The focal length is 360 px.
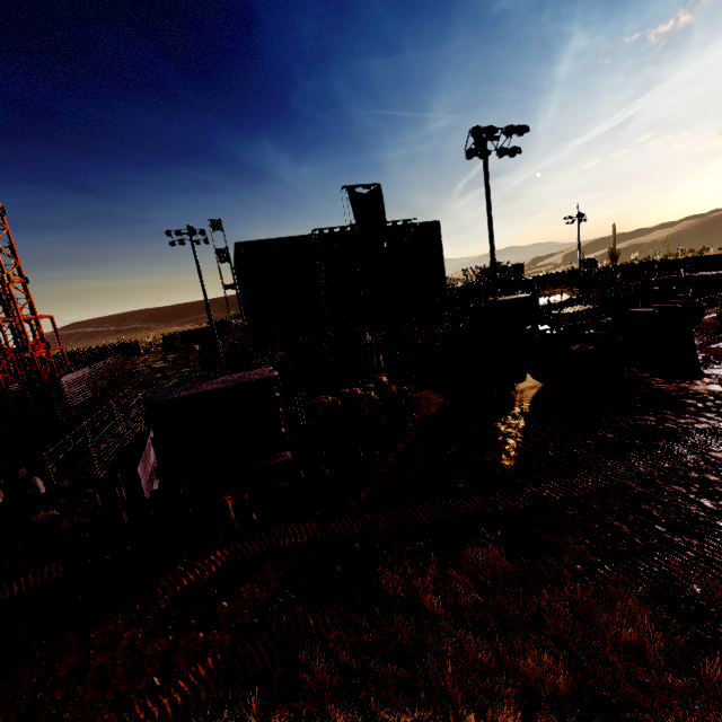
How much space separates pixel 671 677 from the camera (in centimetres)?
470

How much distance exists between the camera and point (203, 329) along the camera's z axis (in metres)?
61.7

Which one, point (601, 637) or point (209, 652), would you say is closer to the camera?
point (601, 637)

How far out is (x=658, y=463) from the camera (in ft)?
30.2

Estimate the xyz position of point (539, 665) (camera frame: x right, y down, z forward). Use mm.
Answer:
(2469, 4198, 4984)

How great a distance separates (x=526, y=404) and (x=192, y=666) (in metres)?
12.9

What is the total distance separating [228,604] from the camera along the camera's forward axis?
22.8 feet

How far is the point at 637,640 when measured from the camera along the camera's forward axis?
5.08 m

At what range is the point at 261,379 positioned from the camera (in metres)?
12.3

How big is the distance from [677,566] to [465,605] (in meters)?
3.68

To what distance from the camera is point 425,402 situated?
16.2 m

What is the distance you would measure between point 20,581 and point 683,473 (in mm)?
16024

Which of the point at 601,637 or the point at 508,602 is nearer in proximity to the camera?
the point at 601,637

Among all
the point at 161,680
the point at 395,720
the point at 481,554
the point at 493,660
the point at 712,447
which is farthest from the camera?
the point at 712,447

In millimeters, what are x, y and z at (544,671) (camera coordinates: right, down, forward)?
(2442, 4140, 4809)

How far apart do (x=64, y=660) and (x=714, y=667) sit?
987cm

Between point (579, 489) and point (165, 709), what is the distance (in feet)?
29.5

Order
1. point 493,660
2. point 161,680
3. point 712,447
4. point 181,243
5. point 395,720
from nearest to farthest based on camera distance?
point 395,720
point 493,660
point 161,680
point 712,447
point 181,243

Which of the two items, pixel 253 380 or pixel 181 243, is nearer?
pixel 253 380

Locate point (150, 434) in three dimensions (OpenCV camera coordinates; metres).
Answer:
(-7.68, 2.70, 13.18)

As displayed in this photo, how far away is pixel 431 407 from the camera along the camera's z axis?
1544cm

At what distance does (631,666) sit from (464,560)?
268 cm

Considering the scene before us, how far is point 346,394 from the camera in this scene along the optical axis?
14.9 metres
